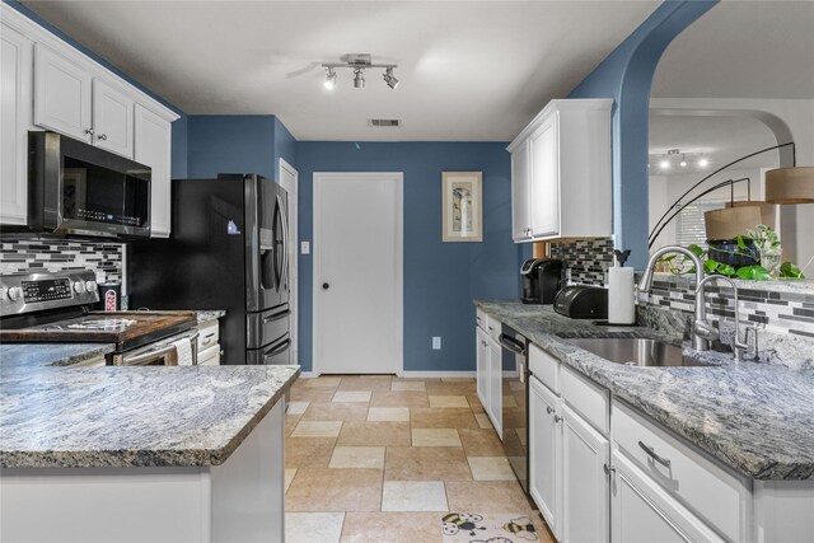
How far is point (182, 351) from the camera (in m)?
2.443
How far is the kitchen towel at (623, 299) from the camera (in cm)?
241.6
